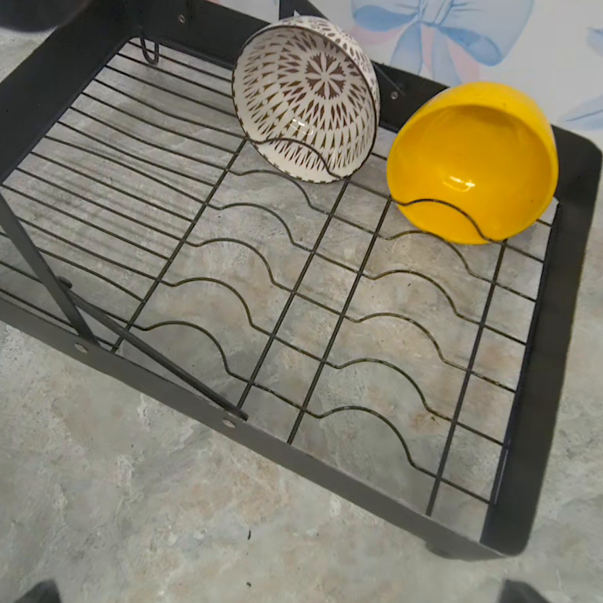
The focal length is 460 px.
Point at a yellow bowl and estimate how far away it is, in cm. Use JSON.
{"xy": [474, 160], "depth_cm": 33.2}
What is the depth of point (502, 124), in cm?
30.2
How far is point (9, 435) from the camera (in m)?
0.30
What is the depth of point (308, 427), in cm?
30.2
